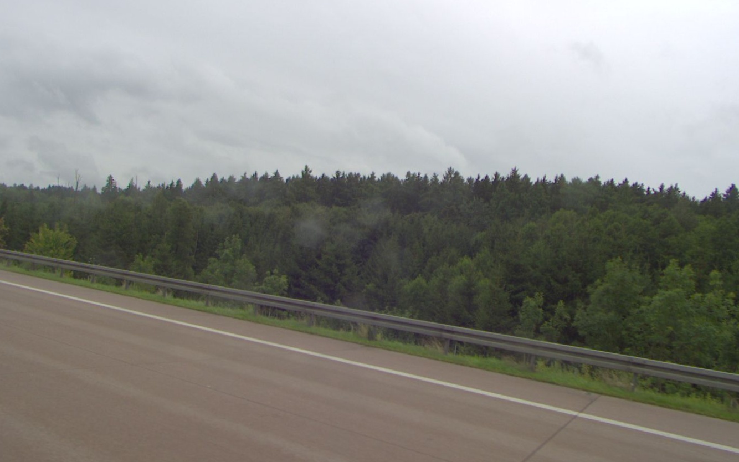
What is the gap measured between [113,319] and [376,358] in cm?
570

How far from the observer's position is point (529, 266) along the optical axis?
46.6 m

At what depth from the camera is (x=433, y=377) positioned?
9.64 metres

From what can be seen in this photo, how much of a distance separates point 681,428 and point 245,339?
777 centimetres

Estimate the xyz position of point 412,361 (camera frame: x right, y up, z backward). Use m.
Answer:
(0.90, -2.66, -11.47)

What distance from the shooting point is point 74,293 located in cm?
1610

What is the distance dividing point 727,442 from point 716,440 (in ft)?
0.57

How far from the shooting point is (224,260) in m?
47.2

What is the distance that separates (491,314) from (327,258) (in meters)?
18.7

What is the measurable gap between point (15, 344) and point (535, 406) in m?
7.58

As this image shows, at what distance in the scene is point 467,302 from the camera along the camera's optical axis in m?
47.8

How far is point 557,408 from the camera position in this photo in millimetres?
8264

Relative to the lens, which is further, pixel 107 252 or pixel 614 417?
pixel 107 252

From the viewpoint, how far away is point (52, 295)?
14626 mm

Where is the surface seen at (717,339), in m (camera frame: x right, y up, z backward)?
(18.27, -5.50, -29.04)

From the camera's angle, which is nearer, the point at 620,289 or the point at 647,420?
the point at 647,420

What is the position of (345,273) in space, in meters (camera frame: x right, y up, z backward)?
(-2.37, -4.13, -54.58)

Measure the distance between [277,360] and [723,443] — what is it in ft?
22.0

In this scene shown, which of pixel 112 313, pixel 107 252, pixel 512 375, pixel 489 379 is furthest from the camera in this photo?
pixel 107 252

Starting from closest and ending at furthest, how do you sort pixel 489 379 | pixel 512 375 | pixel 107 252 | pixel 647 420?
pixel 647 420 < pixel 489 379 < pixel 512 375 < pixel 107 252

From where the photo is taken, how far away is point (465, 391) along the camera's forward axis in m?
8.53

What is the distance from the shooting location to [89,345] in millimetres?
8057

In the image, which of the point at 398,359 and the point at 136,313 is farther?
the point at 136,313
